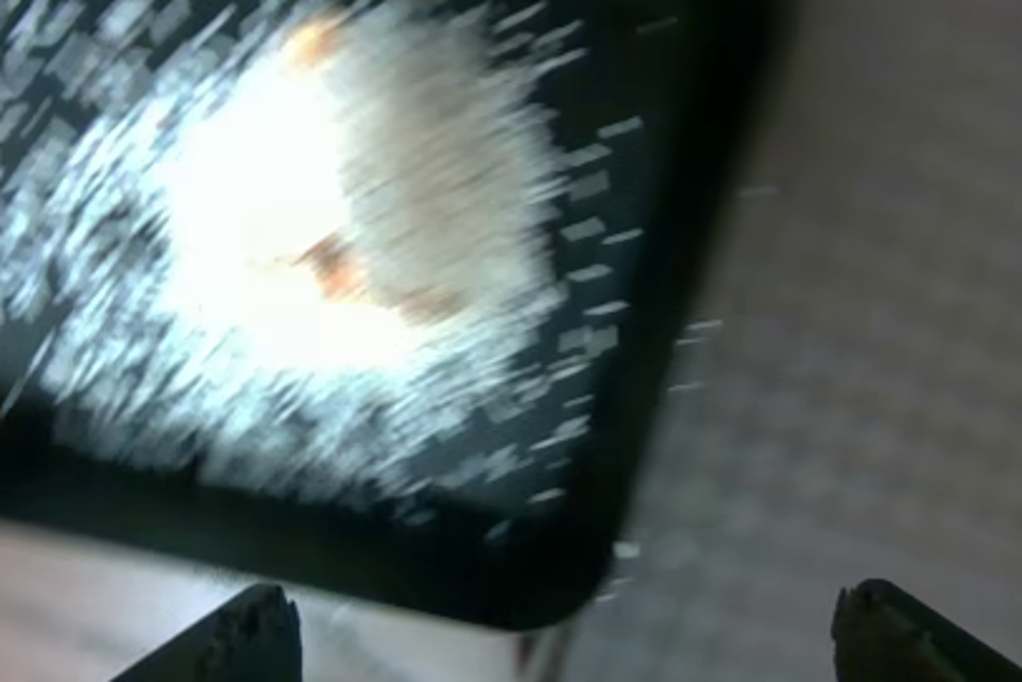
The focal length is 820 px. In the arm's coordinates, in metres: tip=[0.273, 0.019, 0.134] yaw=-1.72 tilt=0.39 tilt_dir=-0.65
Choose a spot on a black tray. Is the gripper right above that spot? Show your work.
Black tray: pixel (487, 557)
Where the gripper would land: (461, 397)
Gap right in the image ≈ 0.006 m
Gap up in the image ≈ -0.047 m
Image right, in the arm's axes = (cos(yaw), sin(yaw)) = (cos(-1.72), sin(-1.72)) = (-0.149, -0.989)
Image up, in the arm's axes = (-sin(yaw), cos(yaw)) = (0.989, -0.149)
Move = gap right * image right + gap up * image up = 0.006 * (-0.149, -0.989) + (-0.047) * (0.989, -0.149) = (-0.047, 0.001) m
Goal = tip + move = (0.273, 0.019) + (-0.047, 0.001) = (0.226, 0.020) m
Length of the move = sqrt((-0.047)^2 + 0.001^2) = 0.047 m
Lined up (within 0.02 m)? 0.047 >= 0.02, so no
